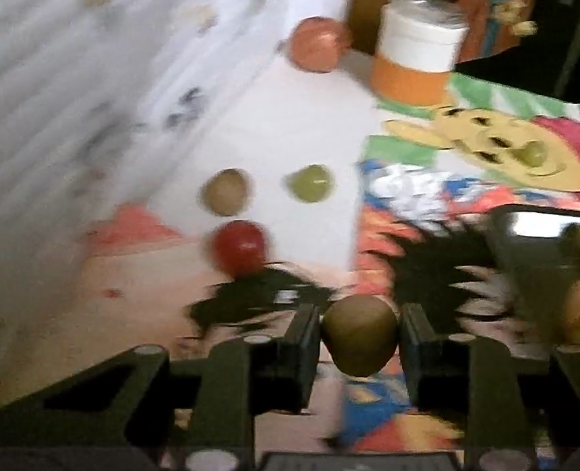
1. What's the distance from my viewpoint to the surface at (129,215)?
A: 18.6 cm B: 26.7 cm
B
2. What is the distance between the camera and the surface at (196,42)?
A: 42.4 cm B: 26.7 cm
B
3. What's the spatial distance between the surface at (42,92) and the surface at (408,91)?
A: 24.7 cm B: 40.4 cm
B
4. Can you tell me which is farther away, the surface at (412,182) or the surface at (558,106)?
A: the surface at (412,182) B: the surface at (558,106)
B
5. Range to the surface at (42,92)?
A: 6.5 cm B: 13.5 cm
B
